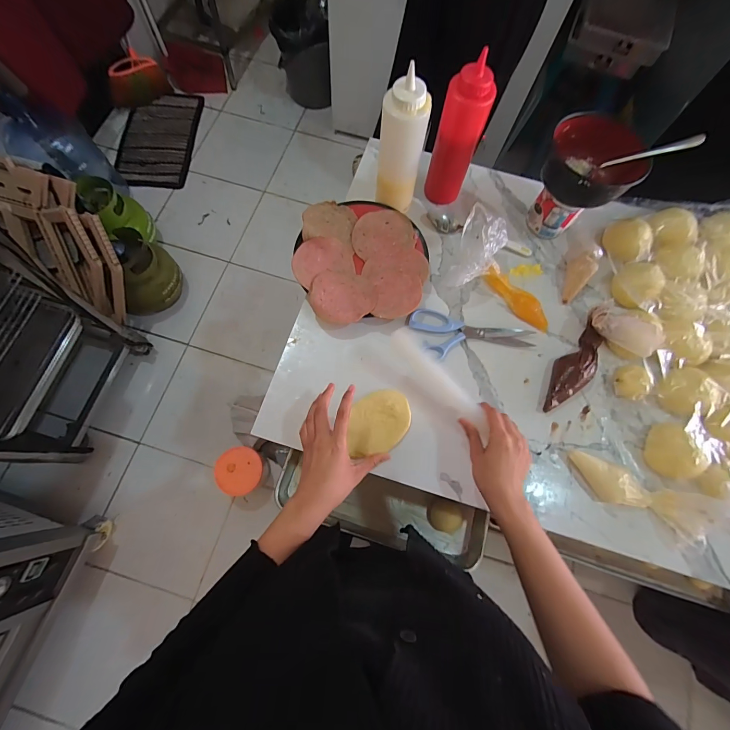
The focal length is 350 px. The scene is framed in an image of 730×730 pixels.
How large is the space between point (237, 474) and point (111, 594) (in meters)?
0.589

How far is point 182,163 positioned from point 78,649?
77.56 inches

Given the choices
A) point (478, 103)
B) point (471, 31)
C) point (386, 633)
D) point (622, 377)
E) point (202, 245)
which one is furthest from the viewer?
point (202, 245)

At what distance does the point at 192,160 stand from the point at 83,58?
0.546 m

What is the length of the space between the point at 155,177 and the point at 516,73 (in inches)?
63.57

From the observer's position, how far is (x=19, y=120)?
1.217m

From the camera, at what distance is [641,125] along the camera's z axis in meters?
1.201

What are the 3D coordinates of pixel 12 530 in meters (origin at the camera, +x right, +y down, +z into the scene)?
(-0.912, 0.428, 0.903)

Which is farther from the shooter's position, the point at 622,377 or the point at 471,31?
the point at 471,31

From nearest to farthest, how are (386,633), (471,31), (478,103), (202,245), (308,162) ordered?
(386,633) → (478,103) → (471,31) → (202,245) → (308,162)

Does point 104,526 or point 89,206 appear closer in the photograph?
point 104,526

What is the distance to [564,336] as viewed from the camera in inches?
22.40

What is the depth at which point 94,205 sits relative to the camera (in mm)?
1351

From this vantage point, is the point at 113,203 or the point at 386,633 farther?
the point at 113,203

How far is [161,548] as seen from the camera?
4.009ft

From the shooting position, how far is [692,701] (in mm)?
1145

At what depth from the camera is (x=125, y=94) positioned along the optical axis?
1.699 meters

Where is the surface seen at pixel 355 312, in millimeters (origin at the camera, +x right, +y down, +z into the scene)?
(-15, -81, 540)

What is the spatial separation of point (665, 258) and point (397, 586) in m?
0.649

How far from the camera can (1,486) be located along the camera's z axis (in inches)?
49.75

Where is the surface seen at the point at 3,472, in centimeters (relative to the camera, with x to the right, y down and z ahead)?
(-129.6, 38.7, 125.2)

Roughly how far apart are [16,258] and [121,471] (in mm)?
783

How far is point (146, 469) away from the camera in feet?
4.267
